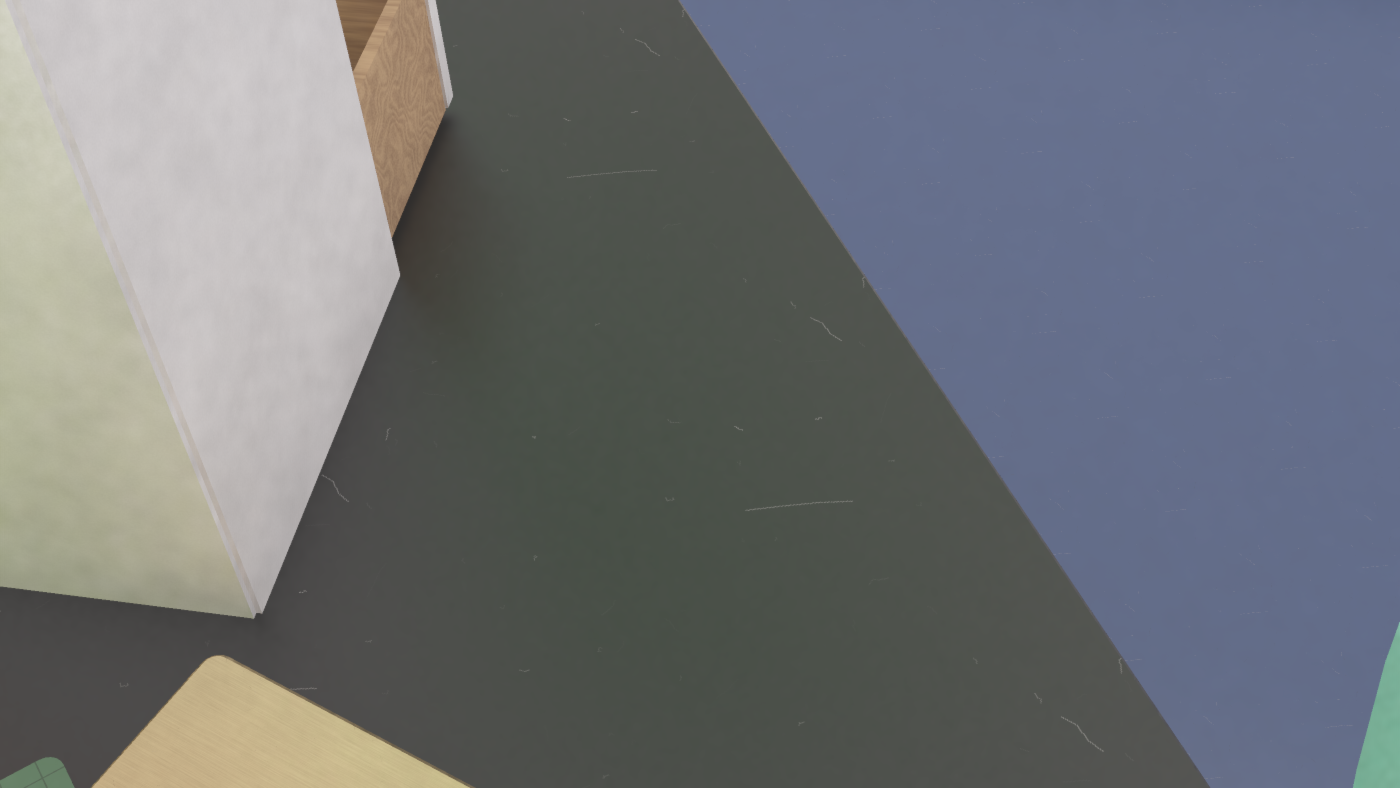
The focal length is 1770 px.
depth to the surface at 1121,733	31.9 inches
the surface at 102,491 z-depth	32.0 inches
the surface at 1330,60 distance from viewpoint	102.5 inches
